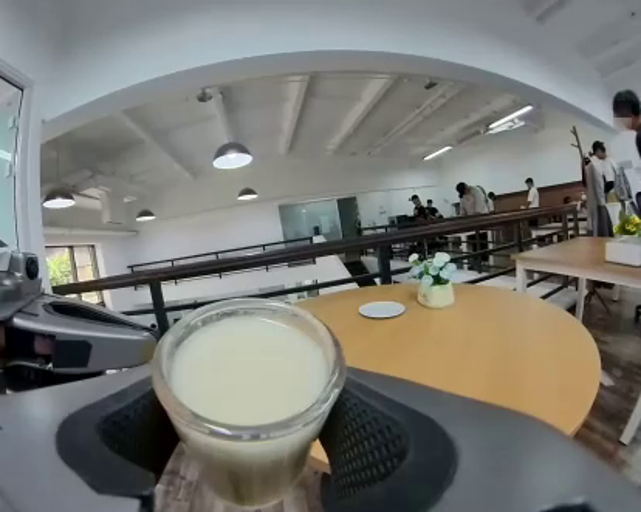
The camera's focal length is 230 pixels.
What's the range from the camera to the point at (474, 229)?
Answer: 1.56 m
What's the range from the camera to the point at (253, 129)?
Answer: 4.75 m
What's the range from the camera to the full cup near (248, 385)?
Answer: 0.06 m
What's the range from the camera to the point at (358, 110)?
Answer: 4.78 m
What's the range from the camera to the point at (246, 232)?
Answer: 6.26 m
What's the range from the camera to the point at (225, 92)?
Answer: 3.23 m
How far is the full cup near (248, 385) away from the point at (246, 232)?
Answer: 6.55 m
